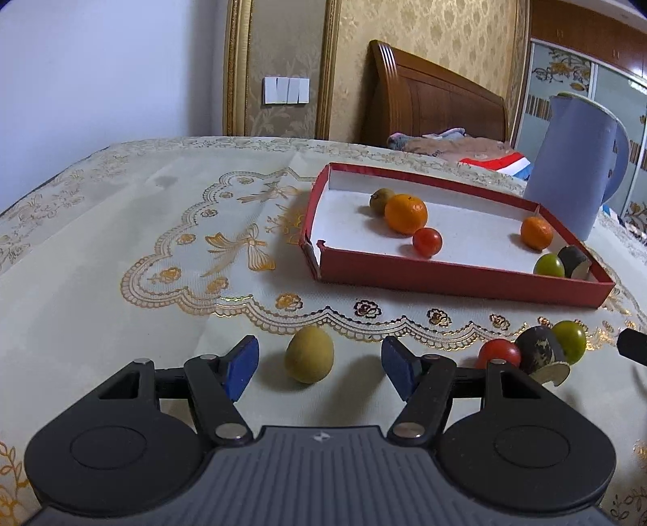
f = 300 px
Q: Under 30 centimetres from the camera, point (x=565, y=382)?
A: yep
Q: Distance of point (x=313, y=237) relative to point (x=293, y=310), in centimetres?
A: Best guess: 8.0 centimetres.
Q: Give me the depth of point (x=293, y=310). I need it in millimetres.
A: 202 millimetres or so.
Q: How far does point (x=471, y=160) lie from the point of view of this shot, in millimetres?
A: Depth: 1080 millimetres.
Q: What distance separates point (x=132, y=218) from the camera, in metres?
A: It's roughly 0.286 metres from the lens.
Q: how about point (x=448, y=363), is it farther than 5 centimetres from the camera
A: yep
